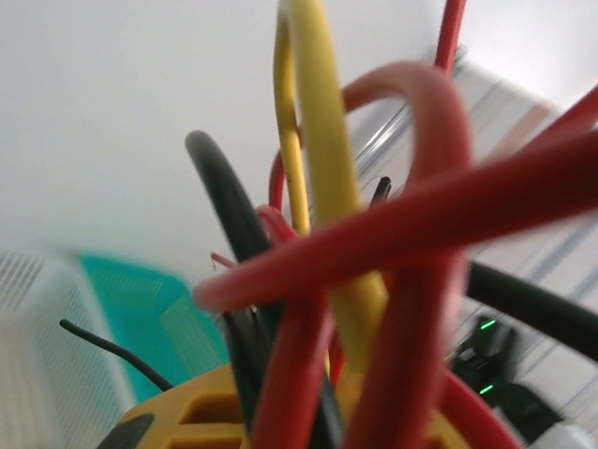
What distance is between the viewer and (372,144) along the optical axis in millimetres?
993

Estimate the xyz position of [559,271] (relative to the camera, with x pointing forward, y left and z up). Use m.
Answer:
(0.743, -0.508, -0.091)

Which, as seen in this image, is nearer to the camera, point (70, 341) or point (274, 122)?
point (70, 341)

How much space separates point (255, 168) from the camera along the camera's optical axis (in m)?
0.868

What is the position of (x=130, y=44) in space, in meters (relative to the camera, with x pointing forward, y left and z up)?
(0.566, 0.249, 0.265)

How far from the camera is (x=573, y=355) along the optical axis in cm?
69.4

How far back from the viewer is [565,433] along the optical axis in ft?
1.418

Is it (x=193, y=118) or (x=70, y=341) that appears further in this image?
(x=193, y=118)

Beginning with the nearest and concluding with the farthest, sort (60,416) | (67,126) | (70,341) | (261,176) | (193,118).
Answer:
(60,416) → (70,341) → (67,126) → (193,118) → (261,176)

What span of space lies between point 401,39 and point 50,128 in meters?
0.732

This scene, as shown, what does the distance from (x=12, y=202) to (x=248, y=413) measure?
2.340 feet

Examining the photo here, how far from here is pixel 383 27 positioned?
81.8 cm

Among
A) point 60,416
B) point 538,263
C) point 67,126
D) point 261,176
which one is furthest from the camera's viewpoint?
point 261,176

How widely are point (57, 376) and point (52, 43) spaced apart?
0.453m

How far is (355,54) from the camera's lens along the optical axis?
0.820 m

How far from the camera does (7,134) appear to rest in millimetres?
548

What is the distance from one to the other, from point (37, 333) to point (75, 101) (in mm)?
352

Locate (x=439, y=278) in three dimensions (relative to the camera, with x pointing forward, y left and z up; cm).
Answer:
(5.1, -1.9, -0.7)

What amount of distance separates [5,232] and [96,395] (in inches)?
13.35

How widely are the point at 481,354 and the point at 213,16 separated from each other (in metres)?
0.644

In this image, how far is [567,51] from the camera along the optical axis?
3.465 ft

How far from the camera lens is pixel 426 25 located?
0.894 m

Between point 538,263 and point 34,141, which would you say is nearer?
point 34,141
